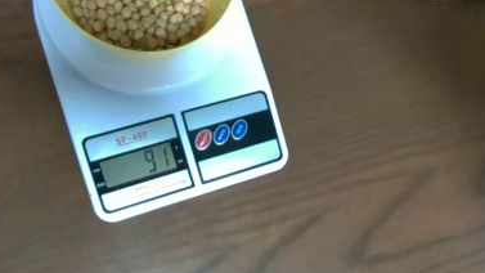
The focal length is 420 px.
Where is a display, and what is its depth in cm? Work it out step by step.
Position in the image: (149, 161)
Opposite edges: (105, 175), (173, 154)
Size in pixels = √((173 − 105)² + (175 − 154)²) = 71 px
True size ≈ 5.0 cm
Distance = focal length × true size / size in pixels = 420 × 5.0 / 71 = 29.6 cm
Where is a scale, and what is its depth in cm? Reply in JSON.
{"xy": [180, 142], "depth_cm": 30.7}
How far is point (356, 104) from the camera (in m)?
0.362
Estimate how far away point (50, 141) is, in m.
0.308
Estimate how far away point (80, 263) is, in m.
0.303
